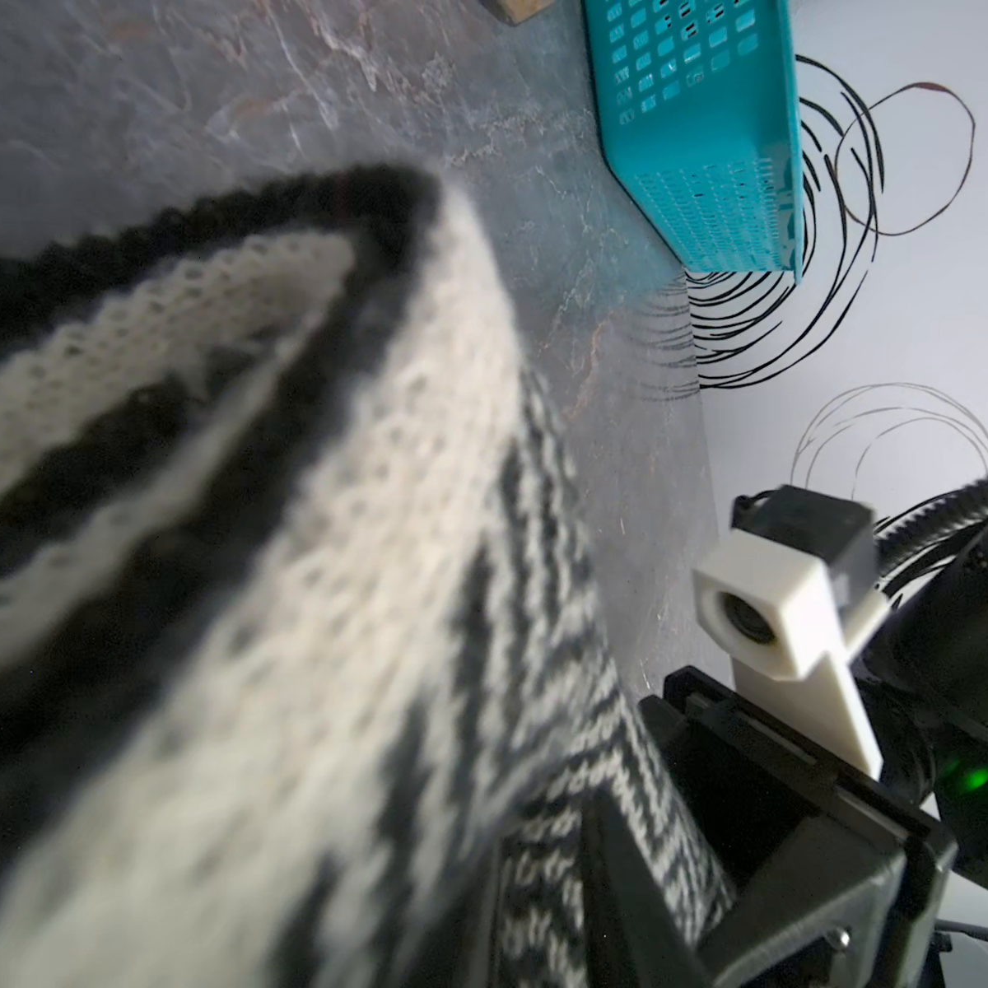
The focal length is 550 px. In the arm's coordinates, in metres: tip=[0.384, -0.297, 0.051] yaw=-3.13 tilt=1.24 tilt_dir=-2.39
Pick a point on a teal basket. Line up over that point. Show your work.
Teal basket: pixel (694, 67)
Where the gripper would land: (346, 782)
Offset right in the picture ≈ 0.146 m
Offset up in the picture ≈ 0.291 m
Picture right, in the arm's axes = (cos(yaw), sin(yaw)) = (cos(-3.13), sin(-3.13)) = (-1.000, -0.012)
Picture up, in the arm's axes = (-sin(yaw), cos(yaw)) = (0.012, -1.000)
Move = offset right × picture right + offset up × picture up = 0.146 × (-1.000, -0.012) + 0.291 × (0.012, -1.000) = (-0.143, -0.293) m
New position = tip + move = (0.384, -0.297) + (-0.143, -0.293) = (0.241, -0.590) m
Distance to move = √((-0.143)² + (-0.293)²) = 0.326 m
Lined up before moving (within 0.02 m)? 0.326 ≥ 0.02, so no
